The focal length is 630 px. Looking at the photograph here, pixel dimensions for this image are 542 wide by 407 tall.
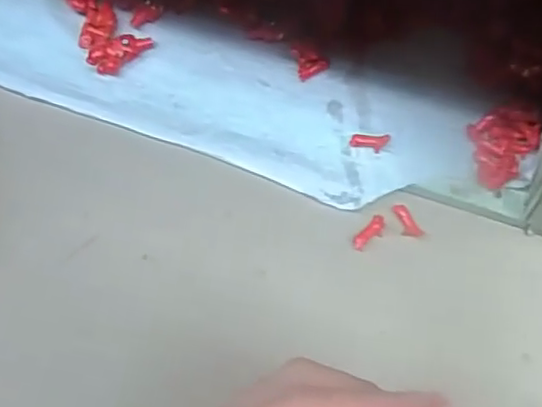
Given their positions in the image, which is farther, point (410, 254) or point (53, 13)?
point (53, 13)

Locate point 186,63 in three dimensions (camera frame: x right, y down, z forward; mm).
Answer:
(-54, -90, 403)

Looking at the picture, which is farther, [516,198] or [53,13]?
[53,13]

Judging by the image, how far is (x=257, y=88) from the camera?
0.394 meters

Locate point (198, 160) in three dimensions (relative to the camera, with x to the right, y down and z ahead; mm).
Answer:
(-44, -27, 389)

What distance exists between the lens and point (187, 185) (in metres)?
0.385

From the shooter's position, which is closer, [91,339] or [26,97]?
[91,339]

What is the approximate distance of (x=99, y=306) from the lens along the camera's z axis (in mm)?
363

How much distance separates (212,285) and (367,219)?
97mm

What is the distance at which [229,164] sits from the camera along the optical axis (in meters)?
0.387

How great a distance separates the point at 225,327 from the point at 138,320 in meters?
0.050

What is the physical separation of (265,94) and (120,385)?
0.619 ft

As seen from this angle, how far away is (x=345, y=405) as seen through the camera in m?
0.210

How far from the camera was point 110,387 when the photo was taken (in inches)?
13.83

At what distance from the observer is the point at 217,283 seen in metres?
0.364

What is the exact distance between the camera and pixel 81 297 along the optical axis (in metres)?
0.364

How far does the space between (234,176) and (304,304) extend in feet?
0.290

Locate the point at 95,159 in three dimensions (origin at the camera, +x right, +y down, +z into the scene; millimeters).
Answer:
(-109, -28, 394)

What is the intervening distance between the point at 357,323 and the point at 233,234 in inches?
3.45

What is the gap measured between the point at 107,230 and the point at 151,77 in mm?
101

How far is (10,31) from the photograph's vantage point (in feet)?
1.379
